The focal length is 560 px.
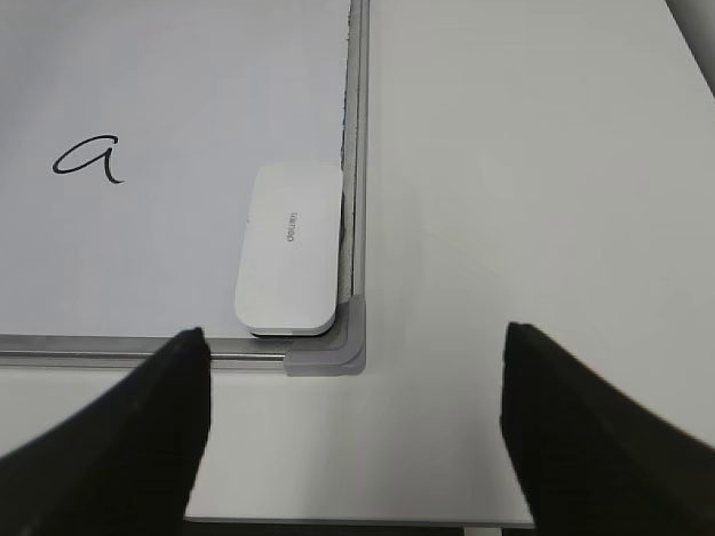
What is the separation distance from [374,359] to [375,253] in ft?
0.26

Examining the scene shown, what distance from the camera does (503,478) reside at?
31.5 cm

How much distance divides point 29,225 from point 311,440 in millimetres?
261

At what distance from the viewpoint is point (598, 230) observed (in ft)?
1.30

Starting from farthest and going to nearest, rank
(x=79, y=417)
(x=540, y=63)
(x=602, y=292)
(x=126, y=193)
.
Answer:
(x=540, y=63) > (x=126, y=193) > (x=602, y=292) > (x=79, y=417)

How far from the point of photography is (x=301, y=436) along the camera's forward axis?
1.081 ft

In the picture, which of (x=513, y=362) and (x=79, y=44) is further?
(x=79, y=44)

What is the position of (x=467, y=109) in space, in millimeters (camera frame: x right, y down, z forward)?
(92, -133, 465)

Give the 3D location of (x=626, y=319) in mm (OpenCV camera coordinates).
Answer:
(171, 33, 361)

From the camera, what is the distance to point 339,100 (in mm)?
470

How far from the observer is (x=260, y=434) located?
33.0 centimetres

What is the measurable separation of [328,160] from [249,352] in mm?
168

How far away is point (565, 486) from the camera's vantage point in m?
0.09

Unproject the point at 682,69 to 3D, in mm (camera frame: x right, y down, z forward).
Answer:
(282, -173, 483)

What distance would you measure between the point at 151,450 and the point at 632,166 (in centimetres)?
42.9

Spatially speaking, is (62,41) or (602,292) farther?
(62,41)

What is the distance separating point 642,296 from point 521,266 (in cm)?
7.8

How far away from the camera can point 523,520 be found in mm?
303

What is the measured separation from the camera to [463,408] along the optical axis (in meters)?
0.34

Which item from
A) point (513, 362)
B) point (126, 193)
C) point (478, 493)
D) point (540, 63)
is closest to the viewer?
point (513, 362)

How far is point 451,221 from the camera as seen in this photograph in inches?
15.97

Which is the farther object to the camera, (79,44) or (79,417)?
(79,44)

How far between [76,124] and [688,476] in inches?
19.69
